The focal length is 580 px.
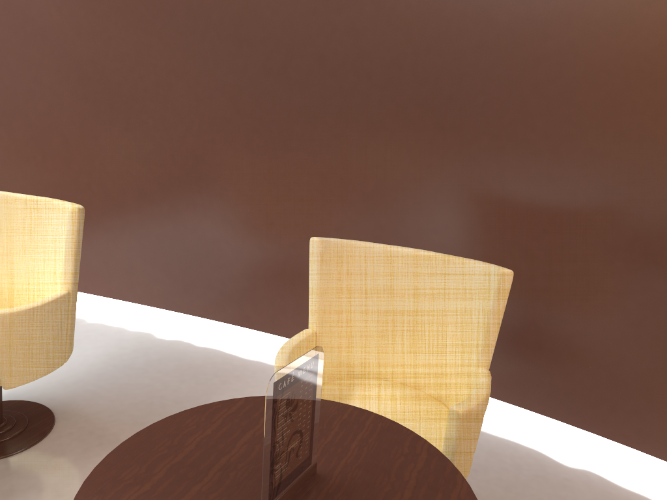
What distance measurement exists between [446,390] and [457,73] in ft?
4.79

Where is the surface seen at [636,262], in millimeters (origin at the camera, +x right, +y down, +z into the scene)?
(1273, 53, 2426)

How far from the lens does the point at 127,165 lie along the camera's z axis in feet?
11.7

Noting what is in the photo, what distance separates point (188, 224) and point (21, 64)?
1486mm

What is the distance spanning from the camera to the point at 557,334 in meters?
2.67

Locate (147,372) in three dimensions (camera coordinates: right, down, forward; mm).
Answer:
(-1007, 665, 3129)

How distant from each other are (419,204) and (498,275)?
1.07 meters

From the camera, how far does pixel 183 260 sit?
11.8 feet

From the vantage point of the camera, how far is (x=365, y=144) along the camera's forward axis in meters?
2.97

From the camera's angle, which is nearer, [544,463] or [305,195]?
[544,463]

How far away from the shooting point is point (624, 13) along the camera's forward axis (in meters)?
2.29

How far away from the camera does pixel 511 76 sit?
2.57 m

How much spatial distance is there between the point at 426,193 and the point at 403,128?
34 centimetres

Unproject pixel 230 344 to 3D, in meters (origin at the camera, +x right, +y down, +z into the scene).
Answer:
(-0.63, 0.58, 3.53)

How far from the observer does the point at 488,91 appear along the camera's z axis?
104 inches

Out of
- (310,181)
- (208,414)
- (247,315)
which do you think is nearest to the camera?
(208,414)

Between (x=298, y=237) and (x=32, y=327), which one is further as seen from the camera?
(x=298, y=237)

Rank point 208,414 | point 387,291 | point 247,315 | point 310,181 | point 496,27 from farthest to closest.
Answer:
point 247,315, point 310,181, point 496,27, point 387,291, point 208,414

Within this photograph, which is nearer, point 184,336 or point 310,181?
point 310,181

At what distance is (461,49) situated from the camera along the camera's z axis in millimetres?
2654

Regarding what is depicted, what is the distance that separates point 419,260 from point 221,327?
1.94m

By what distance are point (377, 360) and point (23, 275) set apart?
5.54 feet

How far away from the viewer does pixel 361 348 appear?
7.38ft
